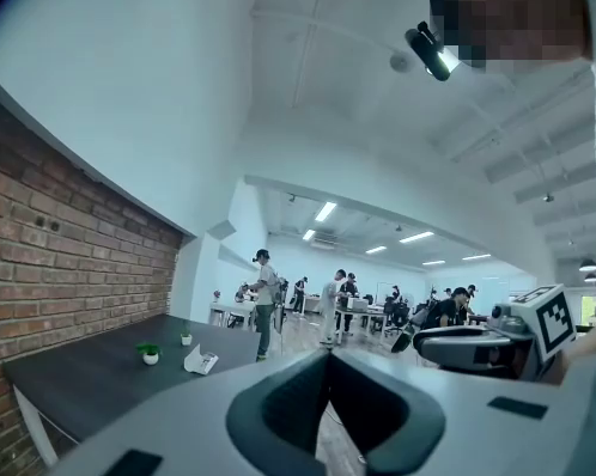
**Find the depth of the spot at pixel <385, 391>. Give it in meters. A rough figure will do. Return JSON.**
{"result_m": 0.05}

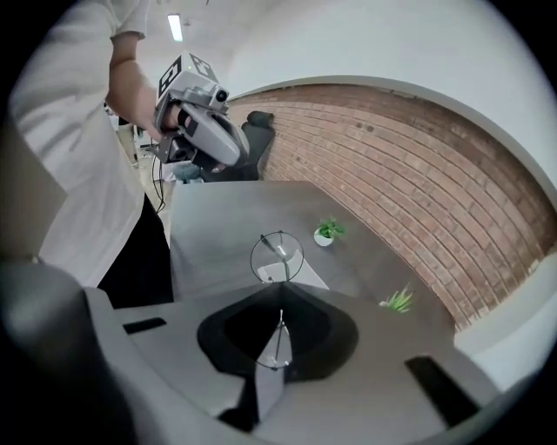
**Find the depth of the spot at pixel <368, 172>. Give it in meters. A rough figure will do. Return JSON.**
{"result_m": 0.58}

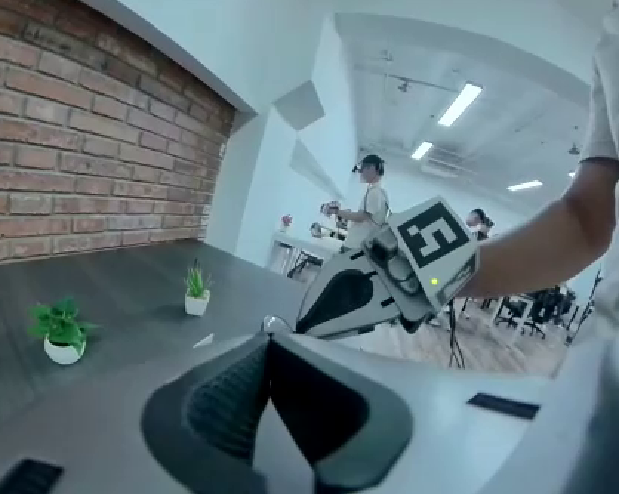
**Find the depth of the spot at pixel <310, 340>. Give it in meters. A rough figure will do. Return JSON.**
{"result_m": 0.11}

